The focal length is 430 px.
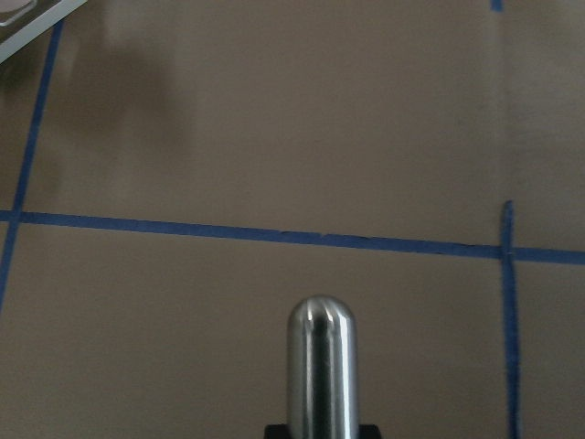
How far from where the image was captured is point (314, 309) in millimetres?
132

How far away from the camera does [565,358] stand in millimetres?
285

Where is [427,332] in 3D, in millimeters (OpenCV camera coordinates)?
(95, 78, 301)

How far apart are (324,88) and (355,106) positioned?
1.20 inches

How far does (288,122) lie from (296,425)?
27.1cm

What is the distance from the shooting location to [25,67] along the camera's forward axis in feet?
1.312

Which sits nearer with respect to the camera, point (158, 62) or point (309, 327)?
point (309, 327)

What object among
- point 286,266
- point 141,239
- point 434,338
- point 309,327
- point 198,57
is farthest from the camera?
point 198,57

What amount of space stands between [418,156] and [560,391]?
189mm

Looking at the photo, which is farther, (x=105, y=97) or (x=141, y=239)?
(x=105, y=97)

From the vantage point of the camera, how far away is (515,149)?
0.321m

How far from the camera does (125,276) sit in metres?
0.341

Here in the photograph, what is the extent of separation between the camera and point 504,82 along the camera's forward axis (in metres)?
0.335

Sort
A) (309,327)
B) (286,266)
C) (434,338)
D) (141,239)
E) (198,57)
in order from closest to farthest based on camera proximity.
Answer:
(309,327) → (434,338) → (286,266) → (141,239) → (198,57)

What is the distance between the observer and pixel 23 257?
35.6 centimetres

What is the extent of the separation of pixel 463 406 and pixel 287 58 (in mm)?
302

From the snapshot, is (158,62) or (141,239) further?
(158,62)

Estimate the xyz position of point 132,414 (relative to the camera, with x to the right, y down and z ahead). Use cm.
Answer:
(-12.0, 14.3, 31.6)

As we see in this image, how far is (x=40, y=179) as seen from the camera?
0.371 m

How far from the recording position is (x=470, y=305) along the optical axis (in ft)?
0.987

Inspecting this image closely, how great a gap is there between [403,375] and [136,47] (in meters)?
0.358

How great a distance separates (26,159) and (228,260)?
21.0cm

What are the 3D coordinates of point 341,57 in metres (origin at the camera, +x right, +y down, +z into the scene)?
(0.041, -0.139, 0.358)
